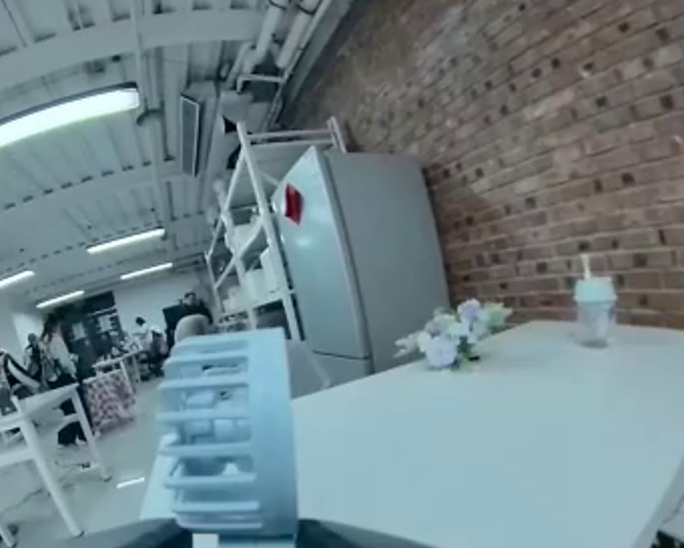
- the point at <275, 183> depth (meters): 1.77
- the point at <81, 257> depth from viewpoint (meters): 3.67
- distance from camera to the point at <253, 141> (meters): 2.00
- Euclidean the point at <41, 304>–the point at <17, 145> (meters): 2.89
- depth excess of the point at <41, 304> over the point at <448, 334> (meters): 2.56
- depth to the point at <17, 145> (meters): 1.73
- the point at <362, 111> camera range (meters): 1.91
- direct distance the point at <362, 111>–the point at <448, 334> (meters): 1.66
